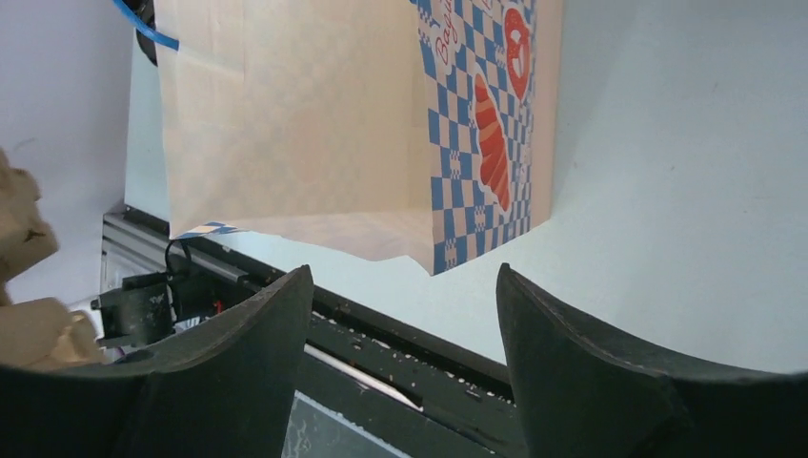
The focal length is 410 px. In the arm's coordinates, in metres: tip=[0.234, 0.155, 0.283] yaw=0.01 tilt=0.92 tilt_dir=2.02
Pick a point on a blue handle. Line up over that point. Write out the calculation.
Blue handle: at (172, 42)
Going straight down, the gripper lands at: (544, 226)
Error right in the picture ≈ -0.127 m
Error up in the picture ≈ 0.102 m
Picture right, in the arm's axes = (cos(yaw), sin(yaw)) = (cos(0.01), sin(0.01)) = (1.000, 0.010)
Picture up, in the arm's axes = (-sin(yaw), cos(yaw)) = (-0.010, 1.000)
Move = error right · picture right + error up · picture up = -0.127 · (1.000, 0.010) + 0.102 · (-0.010, 1.000) = (-0.128, 0.101) m
Goal = tip + move = (0.234, 0.155) + (-0.128, 0.101) = (0.106, 0.256) m
Length of the move = √((-0.128)² + 0.101²) = 0.163 m
Lined up already (within 0.02 m)? 0.163 ≥ 0.02, so no
